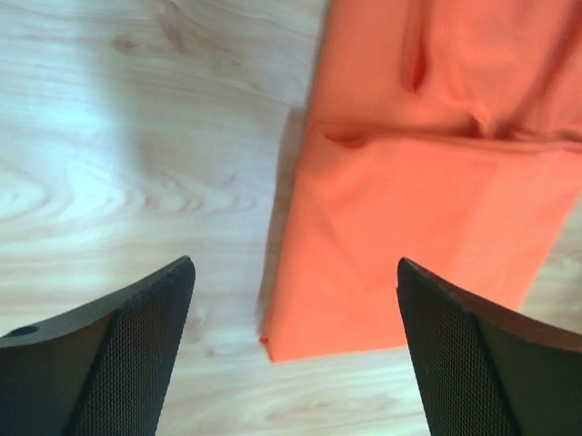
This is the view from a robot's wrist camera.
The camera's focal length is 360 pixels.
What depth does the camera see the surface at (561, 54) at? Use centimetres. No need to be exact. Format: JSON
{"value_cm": 20}

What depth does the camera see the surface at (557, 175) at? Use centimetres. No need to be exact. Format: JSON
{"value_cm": 24}

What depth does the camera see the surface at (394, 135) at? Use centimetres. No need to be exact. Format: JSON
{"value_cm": 19}

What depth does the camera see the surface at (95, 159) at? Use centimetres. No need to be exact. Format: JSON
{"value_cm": 17}

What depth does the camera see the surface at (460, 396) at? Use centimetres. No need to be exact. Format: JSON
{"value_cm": 9}

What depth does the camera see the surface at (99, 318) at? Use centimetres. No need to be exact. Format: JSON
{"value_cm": 8}

